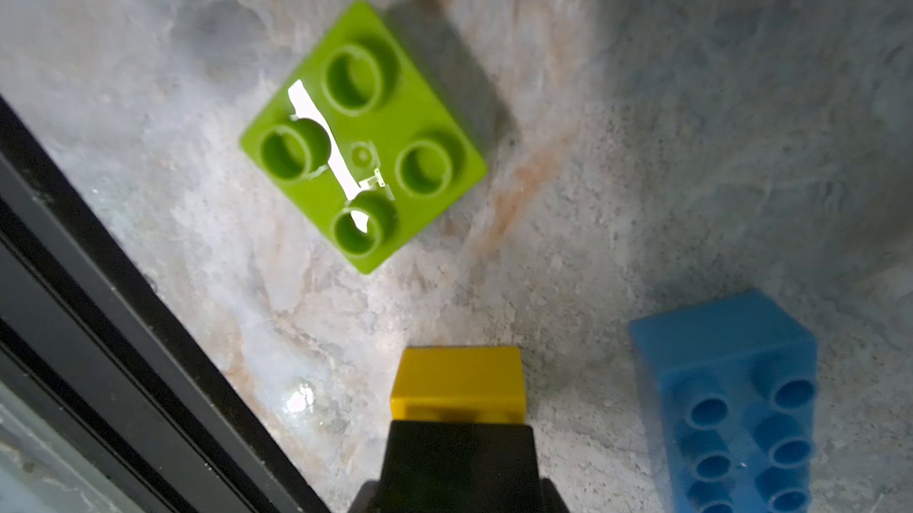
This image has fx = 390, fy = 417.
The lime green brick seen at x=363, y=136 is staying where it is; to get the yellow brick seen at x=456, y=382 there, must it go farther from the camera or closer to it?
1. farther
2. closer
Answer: 2. closer
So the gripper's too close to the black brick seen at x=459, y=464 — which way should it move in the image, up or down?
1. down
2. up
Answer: 1. down
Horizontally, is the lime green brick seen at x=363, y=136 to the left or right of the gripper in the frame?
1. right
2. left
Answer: 2. left
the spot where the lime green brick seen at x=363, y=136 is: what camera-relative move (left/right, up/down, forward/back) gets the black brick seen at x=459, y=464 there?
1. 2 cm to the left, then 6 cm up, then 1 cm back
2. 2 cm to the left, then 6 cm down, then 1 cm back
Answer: 1. 2 cm to the left, then 6 cm up, then 1 cm back
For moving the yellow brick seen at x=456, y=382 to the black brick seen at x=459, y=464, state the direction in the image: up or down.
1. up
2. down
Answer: 2. down
